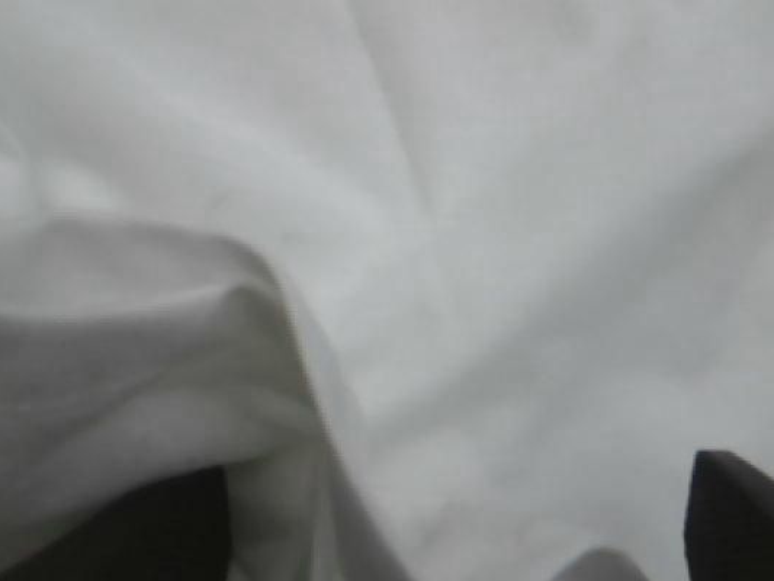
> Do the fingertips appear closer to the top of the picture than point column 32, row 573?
yes
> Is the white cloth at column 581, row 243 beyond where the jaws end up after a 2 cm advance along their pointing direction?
yes
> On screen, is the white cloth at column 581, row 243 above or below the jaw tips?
above
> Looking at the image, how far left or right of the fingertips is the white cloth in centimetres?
right: 2.4 cm
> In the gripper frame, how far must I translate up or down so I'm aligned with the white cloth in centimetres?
up: 3.4 cm
